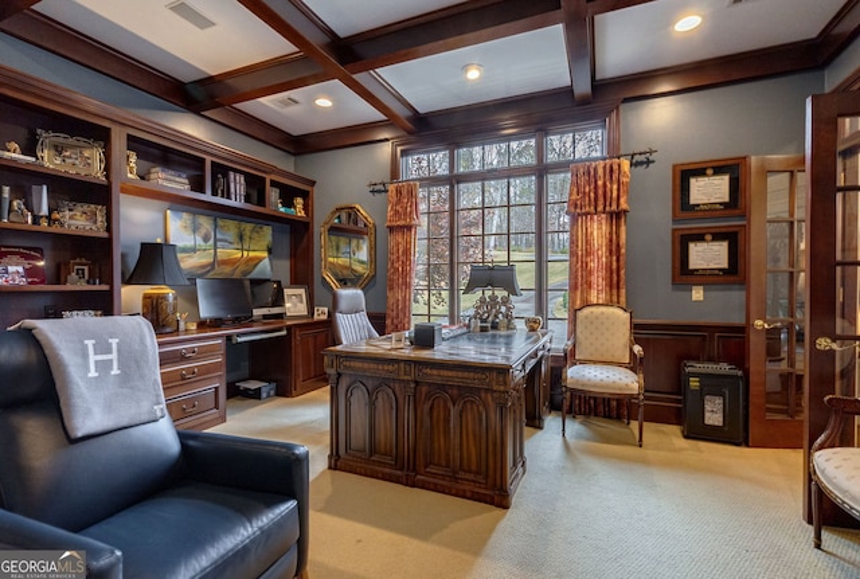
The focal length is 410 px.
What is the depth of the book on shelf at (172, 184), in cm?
358.5
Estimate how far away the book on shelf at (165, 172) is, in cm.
355.3
